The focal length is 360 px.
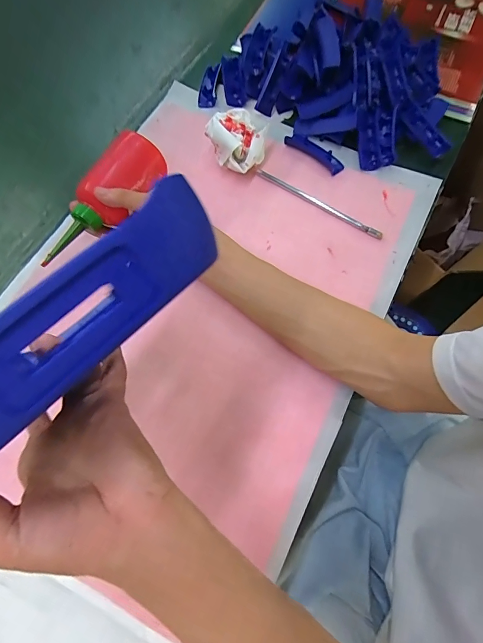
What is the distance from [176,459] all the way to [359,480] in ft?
0.897

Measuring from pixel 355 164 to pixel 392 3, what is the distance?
352 mm

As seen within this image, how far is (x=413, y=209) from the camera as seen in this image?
455 millimetres

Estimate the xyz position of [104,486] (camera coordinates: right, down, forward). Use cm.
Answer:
(-7.2, 8.7, 19.4)

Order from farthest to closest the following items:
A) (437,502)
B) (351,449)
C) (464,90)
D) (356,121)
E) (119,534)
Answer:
(464,90) > (351,449) > (356,121) > (437,502) > (119,534)

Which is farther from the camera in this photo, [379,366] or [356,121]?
[356,121]

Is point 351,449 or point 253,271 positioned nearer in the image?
point 253,271

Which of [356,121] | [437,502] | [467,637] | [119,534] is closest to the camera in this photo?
[119,534]

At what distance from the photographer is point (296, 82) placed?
480 millimetres

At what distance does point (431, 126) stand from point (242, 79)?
26.7 centimetres

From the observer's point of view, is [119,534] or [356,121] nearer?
[119,534]

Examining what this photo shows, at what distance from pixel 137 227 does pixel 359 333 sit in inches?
10.19

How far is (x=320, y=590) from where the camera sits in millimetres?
419

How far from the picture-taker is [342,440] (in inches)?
21.12

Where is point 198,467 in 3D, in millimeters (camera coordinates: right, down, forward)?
(-43, 145, 367)

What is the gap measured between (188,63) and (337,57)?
230 mm

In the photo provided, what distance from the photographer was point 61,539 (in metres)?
0.175

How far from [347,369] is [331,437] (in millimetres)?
76

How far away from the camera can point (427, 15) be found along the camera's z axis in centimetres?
59.8

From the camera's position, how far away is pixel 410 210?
45.4 cm

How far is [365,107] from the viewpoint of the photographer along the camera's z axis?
1.543 feet

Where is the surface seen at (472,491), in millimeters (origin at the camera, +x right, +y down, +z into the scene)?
(213, 157, 340)

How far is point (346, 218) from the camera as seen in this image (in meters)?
0.445
